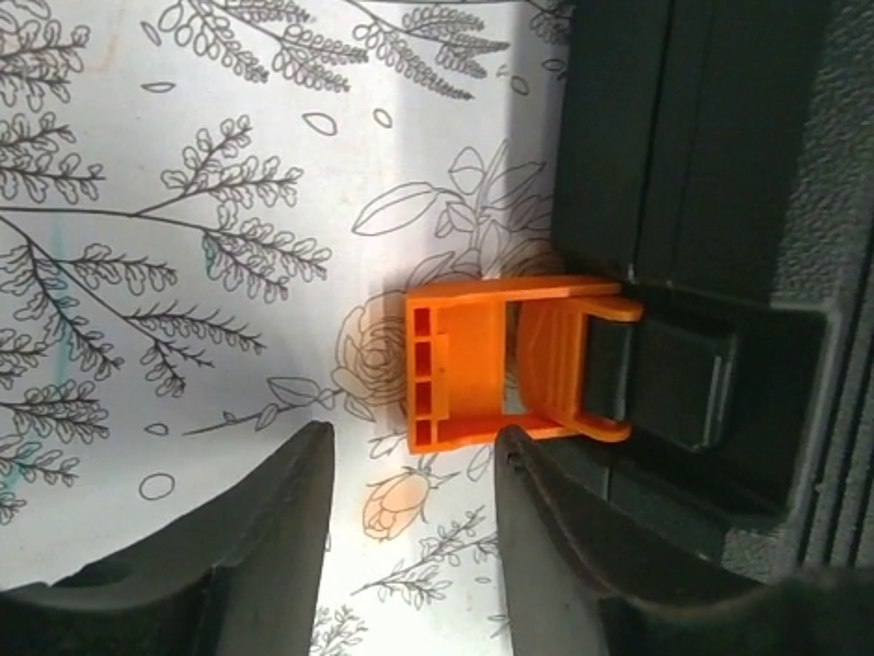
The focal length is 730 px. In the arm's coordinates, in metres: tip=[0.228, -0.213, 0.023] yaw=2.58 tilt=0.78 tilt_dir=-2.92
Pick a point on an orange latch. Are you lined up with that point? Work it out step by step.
Orange latch: pixel (454, 318)
Where the gripper would land if lowered straight down: (374, 412)
Offset right in the picture ≈ 0.015 m
Offset up in the picture ≈ 0.021 m
Picture right, in the arm's axes = (cos(yaw), sin(yaw)) = (cos(2.58), sin(2.58)) = (-0.846, 0.533)
Picture up, in the arm's axes = (-sin(yaw), cos(yaw)) = (-0.533, -0.846)
Move = offset right × picture right + offset up × picture up = 0.015 × (-0.846, 0.533) + 0.021 × (-0.533, -0.846) = (-0.024, -0.010) m
Goal = tip + move = (0.228, -0.213) + (-0.024, -0.010) = (0.204, -0.223) m
Distance to move = √((-0.024)² + (-0.010)²) = 0.026 m
Lined up (within 0.02 m)? 0.026 ≥ 0.02, so no
